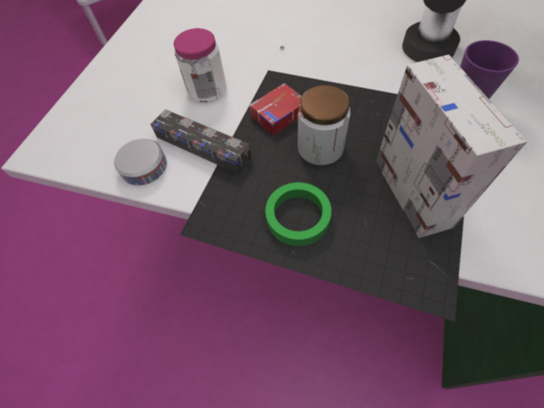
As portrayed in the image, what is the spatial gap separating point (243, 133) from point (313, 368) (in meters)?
0.977

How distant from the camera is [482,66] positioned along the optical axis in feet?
2.025

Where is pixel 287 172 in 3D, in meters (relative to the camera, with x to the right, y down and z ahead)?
(0.028, -0.055, 0.604)

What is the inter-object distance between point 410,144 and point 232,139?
0.952 ft

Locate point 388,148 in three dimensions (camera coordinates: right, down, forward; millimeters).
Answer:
(184, -87, 544)

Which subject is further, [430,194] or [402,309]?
[402,309]

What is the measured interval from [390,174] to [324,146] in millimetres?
117

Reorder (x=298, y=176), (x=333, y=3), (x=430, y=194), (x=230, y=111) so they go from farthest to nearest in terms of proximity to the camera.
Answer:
(x=333, y=3) > (x=230, y=111) > (x=298, y=176) > (x=430, y=194)

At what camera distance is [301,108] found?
530mm

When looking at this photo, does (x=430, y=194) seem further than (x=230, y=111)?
No

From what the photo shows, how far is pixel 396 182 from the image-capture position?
1.803ft

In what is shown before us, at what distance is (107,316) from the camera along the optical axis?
4.618 ft

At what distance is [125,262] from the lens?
1.526 metres

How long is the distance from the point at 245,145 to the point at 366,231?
246 millimetres

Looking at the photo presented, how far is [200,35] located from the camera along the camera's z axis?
0.633 metres

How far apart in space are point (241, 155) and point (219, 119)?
13.8 centimetres

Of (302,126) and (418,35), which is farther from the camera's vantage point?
(418,35)

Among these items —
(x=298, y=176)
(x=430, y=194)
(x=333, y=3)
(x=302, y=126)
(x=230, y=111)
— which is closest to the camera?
(x=430, y=194)

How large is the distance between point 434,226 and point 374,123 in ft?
0.795

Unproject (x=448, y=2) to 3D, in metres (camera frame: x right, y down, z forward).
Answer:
(0.319, -0.364, 0.623)

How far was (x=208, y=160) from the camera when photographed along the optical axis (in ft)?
2.056

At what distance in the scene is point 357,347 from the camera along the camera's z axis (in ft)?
4.243

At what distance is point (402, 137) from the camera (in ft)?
1.621
